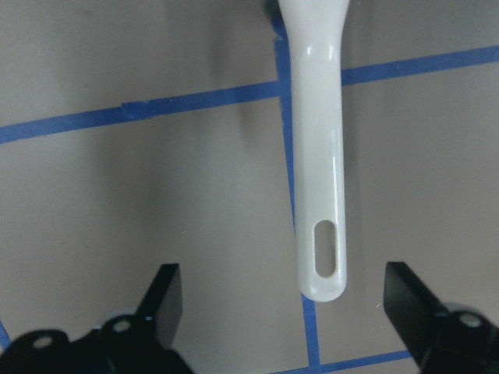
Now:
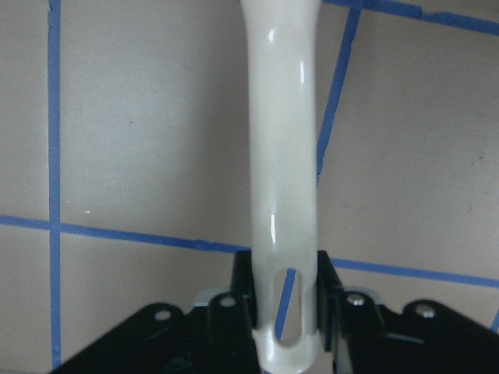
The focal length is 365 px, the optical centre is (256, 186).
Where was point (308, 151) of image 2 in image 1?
moved
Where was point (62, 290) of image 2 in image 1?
out of view
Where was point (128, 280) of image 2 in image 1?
[51, 207]
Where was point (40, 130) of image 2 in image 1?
out of view
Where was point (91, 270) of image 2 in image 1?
out of view
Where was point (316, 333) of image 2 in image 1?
moved
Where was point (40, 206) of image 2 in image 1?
out of view
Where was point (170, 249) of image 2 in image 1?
[89, 137]
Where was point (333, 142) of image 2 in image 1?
out of view
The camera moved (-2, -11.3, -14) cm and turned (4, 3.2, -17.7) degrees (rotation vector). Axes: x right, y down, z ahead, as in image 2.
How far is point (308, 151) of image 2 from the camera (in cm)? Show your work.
Match in image 1: it moved, so can't triangulate
Depth ≈ 13.3 cm
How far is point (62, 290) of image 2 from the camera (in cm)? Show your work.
Match in image 1: out of view, so can't triangulate
Depth ≈ 38.1 cm
